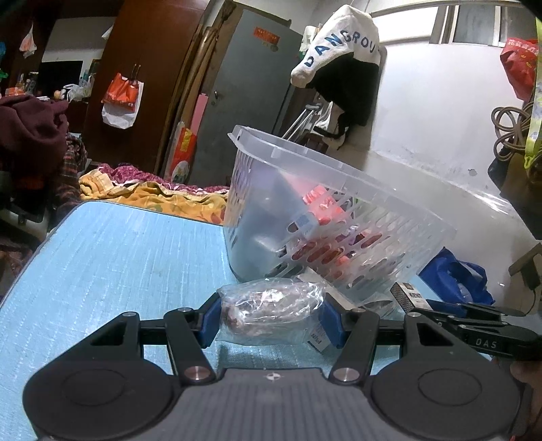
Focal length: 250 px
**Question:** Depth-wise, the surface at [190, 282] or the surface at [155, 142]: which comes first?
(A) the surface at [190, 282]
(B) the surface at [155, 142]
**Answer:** (A) the surface at [190, 282]

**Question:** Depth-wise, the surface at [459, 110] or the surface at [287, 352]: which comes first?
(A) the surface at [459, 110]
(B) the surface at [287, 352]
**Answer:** (B) the surface at [287, 352]

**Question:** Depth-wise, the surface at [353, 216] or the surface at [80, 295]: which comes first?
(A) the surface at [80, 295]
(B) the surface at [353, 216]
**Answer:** (A) the surface at [80, 295]

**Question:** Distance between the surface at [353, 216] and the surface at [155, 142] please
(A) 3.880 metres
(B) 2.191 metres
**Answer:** (B) 2.191 metres

